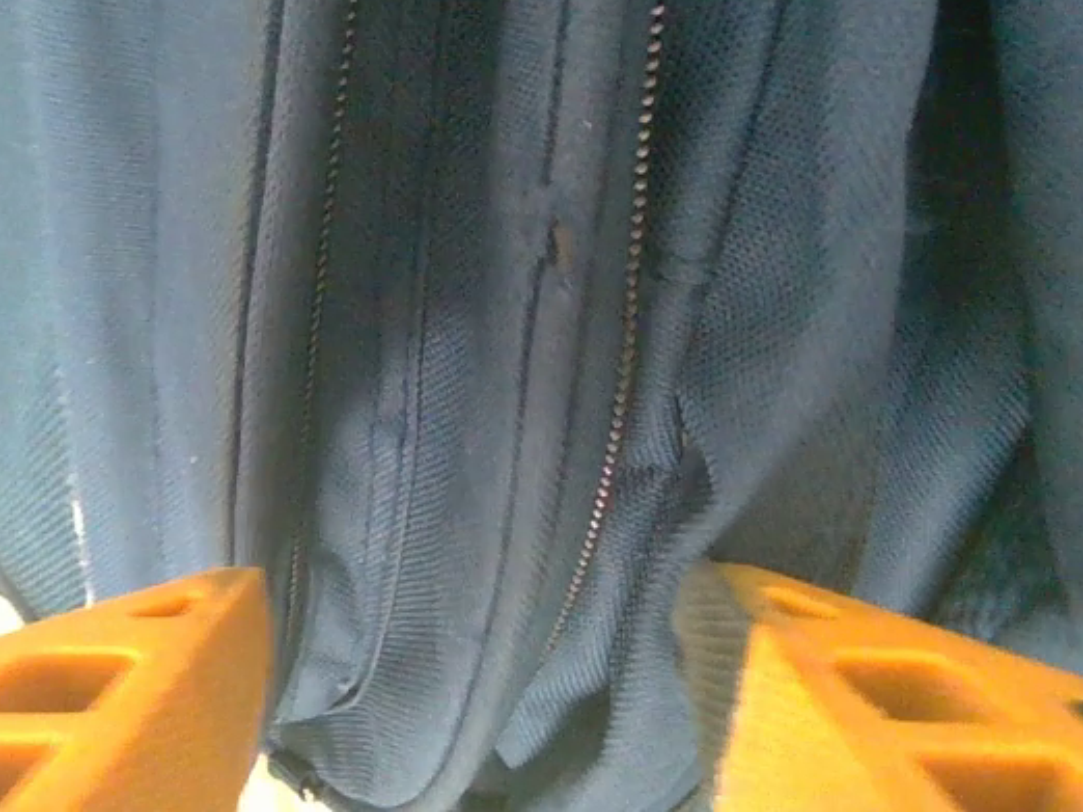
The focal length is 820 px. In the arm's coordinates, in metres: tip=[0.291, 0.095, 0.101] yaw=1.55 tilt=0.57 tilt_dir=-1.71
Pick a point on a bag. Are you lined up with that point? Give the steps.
Bag: at (469, 225)
Spot straight below the gripper: (537, 542)
Gap right in the image ≈ -0.011 m
Gap up in the image ≈ 0.040 m
Image right, in the arm's axes = (cos(yaw), sin(yaw)) = (cos(1.55), sin(1.55)) = (0.021, 1.000)
Image up, in the arm's axes = (-sin(yaw), cos(yaw)) = (-1.000, 0.021)
Move = gap right × image right + gap up × image up = -0.011 × (0.021, 1.000) + 0.040 × (-1.000, 0.021) = (-0.040, -0.010) m
Target = tip + move = (0.291, 0.095) + (-0.040, -0.010) = (0.251, 0.085) m
Distance to move = √((-0.040)² + (-0.010)²) = 0.041 m
Lined up (within 0.02 m)? 0.041 ≥ 0.02, so no
